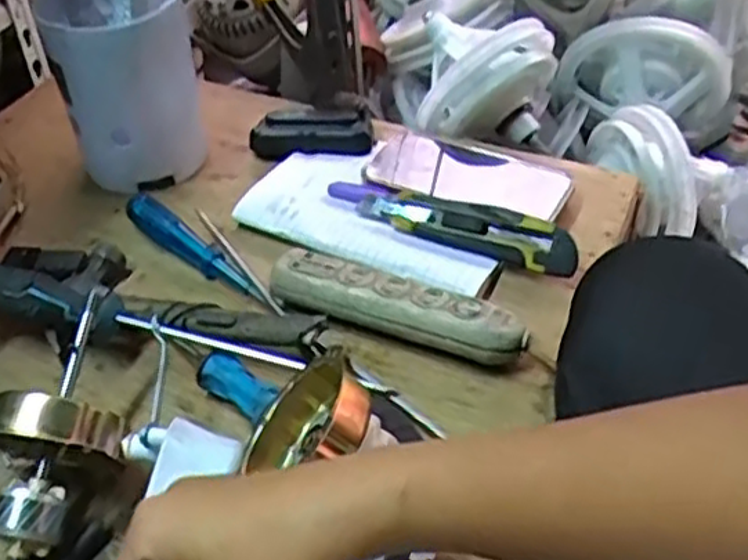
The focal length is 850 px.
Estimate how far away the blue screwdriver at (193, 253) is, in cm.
65.3
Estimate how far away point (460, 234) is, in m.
0.62
